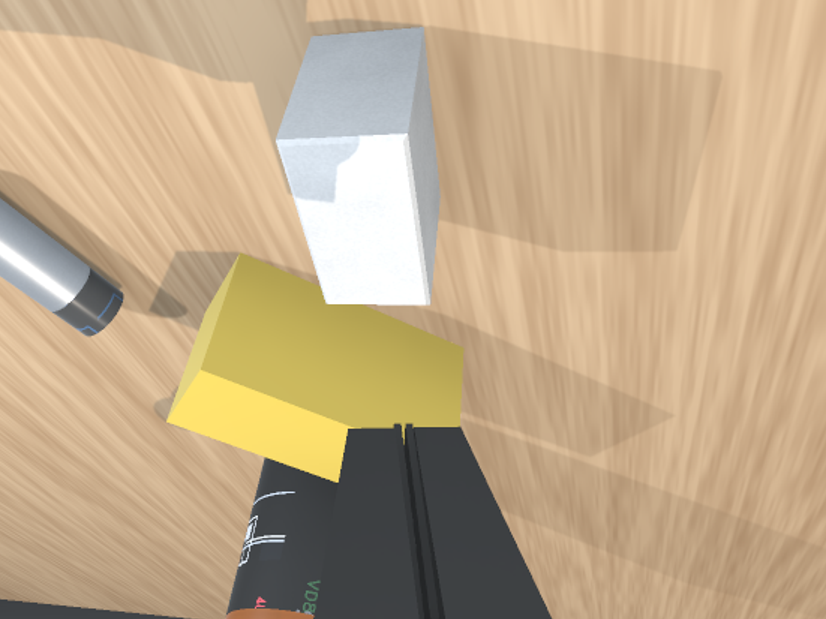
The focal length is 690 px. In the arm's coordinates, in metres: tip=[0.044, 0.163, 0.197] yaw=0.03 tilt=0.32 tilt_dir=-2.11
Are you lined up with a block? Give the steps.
Block: at (365, 165)
Where the gripper would land: (442, 71)
Gap right in the image ~ -0.014 m
Gap up in the image ~ 0.004 m
Image right, in the arm's axes = (cos(yaw), sin(yaw)) = (cos(0.03), sin(0.03)) = (1.000, 0.030)
Image up, in the arm's axes = (-sin(yaw), cos(yaw)) = (-0.030, 1.000)
Move = gap right * image right + gap up * image up = -0.014 * (1.000, 0.030) + 0.004 * (-0.030, 1.000) = (-0.014, 0.004) m
Goal = tip + move = (0.044, 0.163) + (-0.014, 0.004) = (0.030, 0.167) m
Distance to move = sqrt((-0.014)**2 + 0.004**2) = 0.015 m
Lined up (within 0.02 m)? 0.015 < 0.02, so yes
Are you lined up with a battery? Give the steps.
Battery: at (20, 252)
Where the gripper would land: (442, 71)
Gap right in the image ~ -0.131 m
Gap up in the image ~ -0.072 m
Image right, in the arm's axes = (cos(yaw), sin(yaw)) = (cos(0.03), sin(0.03)) = (1.000, 0.030)
Image up, in the arm's axes = (-sin(yaw), cos(yaw)) = (-0.030, 1.000)
Move = gap right * image right + gap up * image up = -0.131 * (1.000, 0.030) + (-0.072) * (-0.030, 1.000) = (-0.129, -0.076) m
Goal = tip + move = (0.044, 0.163) + (-0.129, -0.076) = (-0.085, 0.087) m
Distance to move = sqrt((-0.129)**2 + (-0.076)**2) = 0.150 m
Lined up (within 0.02 m)? 0.150 >= 0.02, so no
